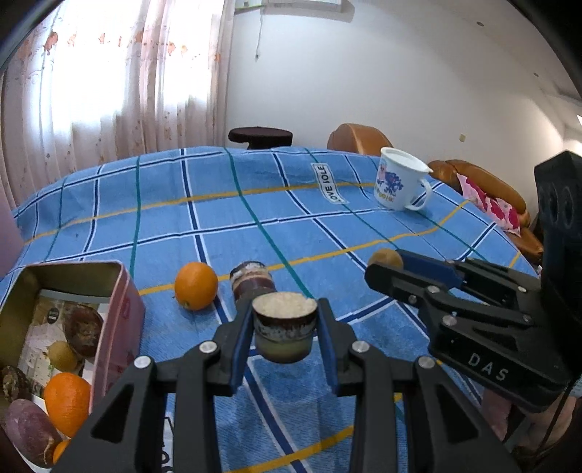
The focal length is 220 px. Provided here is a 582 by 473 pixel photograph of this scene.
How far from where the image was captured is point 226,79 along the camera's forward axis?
1725 mm

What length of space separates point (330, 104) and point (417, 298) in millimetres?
2467

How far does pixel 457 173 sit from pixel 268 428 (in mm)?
2703

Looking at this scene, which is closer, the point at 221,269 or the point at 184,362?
the point at 184,362

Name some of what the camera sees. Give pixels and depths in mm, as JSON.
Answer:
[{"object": "pink tin", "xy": [120, 327], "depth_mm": 108}, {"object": "sugarcane chunk", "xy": [284, 329], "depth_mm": 97}]

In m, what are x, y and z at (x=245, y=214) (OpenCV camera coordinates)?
(-0.052, -0.046, 0.287)

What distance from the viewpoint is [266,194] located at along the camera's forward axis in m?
0.332

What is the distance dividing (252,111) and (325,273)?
2.440 m

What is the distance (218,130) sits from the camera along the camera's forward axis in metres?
2.004

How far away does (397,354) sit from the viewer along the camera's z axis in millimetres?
149

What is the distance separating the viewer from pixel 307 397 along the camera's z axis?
0.121 meters

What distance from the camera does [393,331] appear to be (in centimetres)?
16.6

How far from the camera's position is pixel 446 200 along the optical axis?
356mm

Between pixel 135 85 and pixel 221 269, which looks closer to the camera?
pixel 221 269

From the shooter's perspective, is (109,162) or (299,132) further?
(299,132)

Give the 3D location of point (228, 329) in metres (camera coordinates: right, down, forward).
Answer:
(-0.024, 0.035, 0.090)

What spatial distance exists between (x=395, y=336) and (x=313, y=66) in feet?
8.291

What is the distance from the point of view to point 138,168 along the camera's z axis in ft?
0.907
